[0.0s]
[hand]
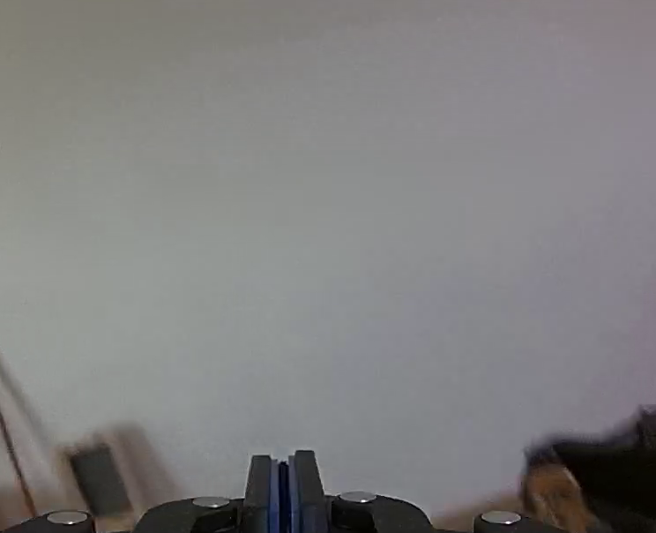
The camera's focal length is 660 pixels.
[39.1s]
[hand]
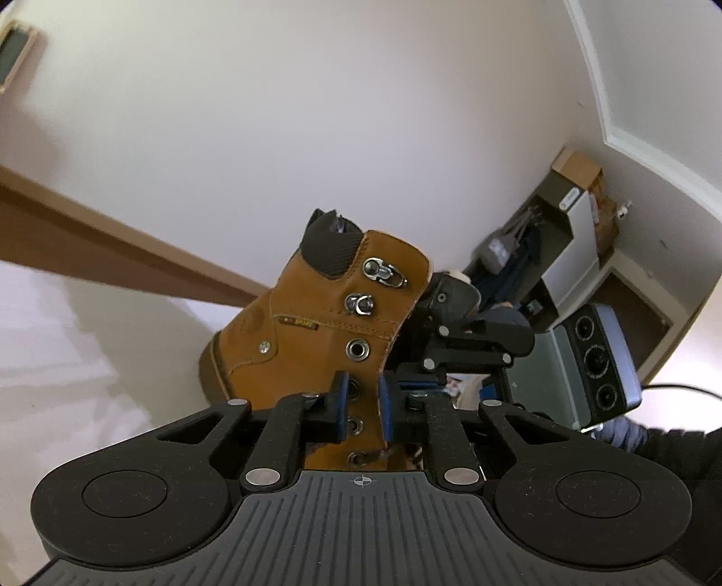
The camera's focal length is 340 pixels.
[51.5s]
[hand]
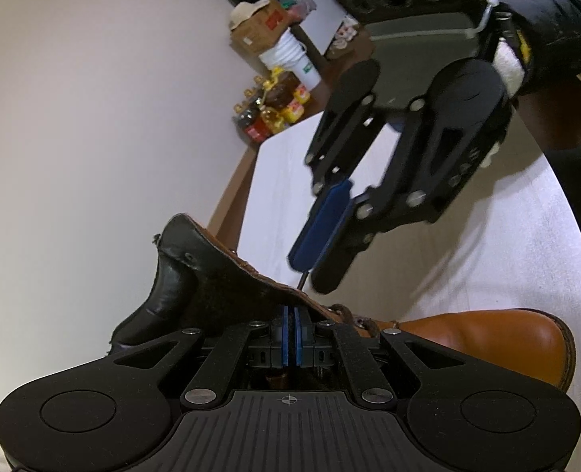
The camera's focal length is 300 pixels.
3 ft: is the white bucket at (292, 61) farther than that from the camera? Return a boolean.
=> True
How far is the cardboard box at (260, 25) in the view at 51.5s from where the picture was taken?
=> 5.1 ft.
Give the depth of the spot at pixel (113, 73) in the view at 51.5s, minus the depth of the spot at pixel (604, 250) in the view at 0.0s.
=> -1.8 ft.
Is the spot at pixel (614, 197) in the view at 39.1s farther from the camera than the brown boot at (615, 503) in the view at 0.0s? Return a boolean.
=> True
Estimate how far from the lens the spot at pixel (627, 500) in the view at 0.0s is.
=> 1.5 ft.
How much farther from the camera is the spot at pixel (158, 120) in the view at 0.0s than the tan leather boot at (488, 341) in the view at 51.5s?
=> 5.1 ft.
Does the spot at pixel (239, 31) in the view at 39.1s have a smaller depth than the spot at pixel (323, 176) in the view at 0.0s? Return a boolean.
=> True
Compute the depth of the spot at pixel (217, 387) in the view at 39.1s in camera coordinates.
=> 0.7 ft.
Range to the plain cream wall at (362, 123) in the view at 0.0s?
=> 5.6 ft.
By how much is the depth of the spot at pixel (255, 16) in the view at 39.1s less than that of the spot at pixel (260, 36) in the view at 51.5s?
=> 2.2 ft.
